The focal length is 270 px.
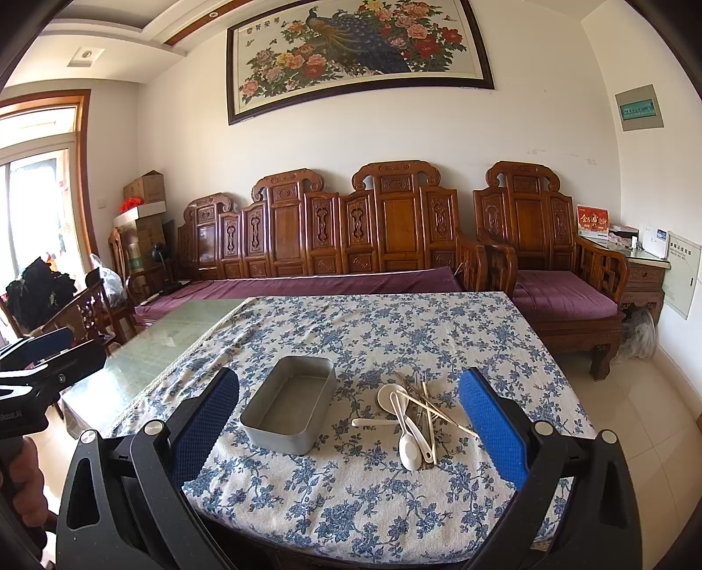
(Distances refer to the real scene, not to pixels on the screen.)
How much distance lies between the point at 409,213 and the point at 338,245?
1.520 ft

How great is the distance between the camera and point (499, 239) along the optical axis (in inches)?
54.22

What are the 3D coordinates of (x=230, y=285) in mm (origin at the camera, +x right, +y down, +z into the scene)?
(-783, -68, 1661)

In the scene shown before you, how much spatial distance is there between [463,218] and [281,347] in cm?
133.0

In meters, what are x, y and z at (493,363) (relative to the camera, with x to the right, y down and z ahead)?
(0.322, 0.150, 0.529)

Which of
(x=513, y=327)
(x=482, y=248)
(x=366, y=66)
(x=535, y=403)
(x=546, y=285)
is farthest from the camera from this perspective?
(x=366, y=66)

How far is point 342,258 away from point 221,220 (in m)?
0.981

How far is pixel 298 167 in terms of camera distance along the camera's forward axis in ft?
5.272

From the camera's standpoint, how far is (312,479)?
1.086 ft

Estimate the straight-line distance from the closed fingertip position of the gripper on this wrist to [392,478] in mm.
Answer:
304

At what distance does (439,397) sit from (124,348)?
3.416ft

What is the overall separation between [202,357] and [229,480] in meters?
0.427

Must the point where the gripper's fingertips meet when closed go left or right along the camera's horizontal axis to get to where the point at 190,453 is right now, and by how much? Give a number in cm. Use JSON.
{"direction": "left", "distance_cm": 5.5}

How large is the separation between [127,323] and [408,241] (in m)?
2.066

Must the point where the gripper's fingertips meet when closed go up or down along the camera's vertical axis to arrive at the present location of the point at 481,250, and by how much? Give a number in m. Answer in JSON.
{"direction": "up", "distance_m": 0.211}

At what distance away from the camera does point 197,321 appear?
2.996 feet

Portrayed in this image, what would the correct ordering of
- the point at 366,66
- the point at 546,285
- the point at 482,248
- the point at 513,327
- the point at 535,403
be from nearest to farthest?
1. the point at 535,403
2. the point at 513,327
3. the point at 482,248
4. the point at 546,285
5. the point at 366,66

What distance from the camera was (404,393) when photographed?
0.456 meters

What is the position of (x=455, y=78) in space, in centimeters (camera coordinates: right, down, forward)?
(64.6, -133.1, 115.4)

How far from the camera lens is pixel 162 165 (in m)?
1.787

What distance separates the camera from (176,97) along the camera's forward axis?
152.8cm

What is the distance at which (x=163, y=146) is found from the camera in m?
1.718

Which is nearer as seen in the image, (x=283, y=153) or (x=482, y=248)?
(x=482, y=248)

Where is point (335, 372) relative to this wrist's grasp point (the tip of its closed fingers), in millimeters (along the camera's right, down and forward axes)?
(-29, 118, 401)

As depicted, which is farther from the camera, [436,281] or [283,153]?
[283,153]

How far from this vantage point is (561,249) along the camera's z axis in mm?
1265

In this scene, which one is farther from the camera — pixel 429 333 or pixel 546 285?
pixel 546 285
